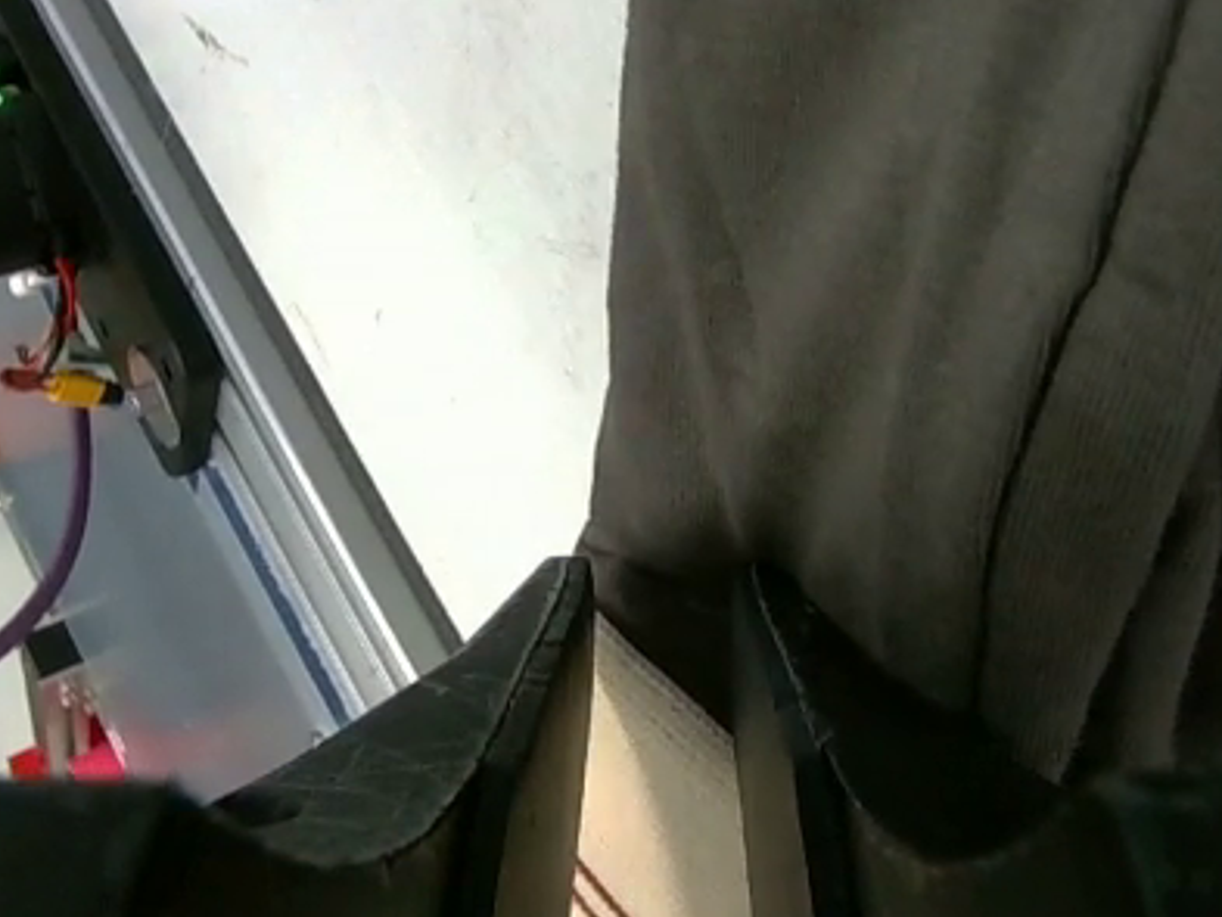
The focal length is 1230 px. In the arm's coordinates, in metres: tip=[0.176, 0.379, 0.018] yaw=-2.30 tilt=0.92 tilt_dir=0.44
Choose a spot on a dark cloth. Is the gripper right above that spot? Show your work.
Dark cloth: at (1145, 172)
Going straight down, the gripper lands at: (726, 520)
Error right in the picture ≈ 0.053 m
Error up in the picture ≈ 0.066 m
Picture right, in the arm's axes = (cos(yaw), sin(yaw)) = (cos(-2.30), sin(-2.30)) = (-0.666, -0.746)
Picture up, in the arm's axes = (-sin(yaw), cos(yaw)) = (0.746, -0.666)
Move = error right × picture right + error up × picture up = 0.053 × (-0.666, -0.746) + 0.066 × (0.746, -0.666) = (0.014, -0.083) m
Target = tip + move = (0.176, 0.379) + (0.014, -0.083) = (0.190, 0.296) m
Length of the move = √(0.014² + (-0.083)²) = 0.084 m
Lined up (within 0.02 m)? 0.084 ≥ 0.02, so no
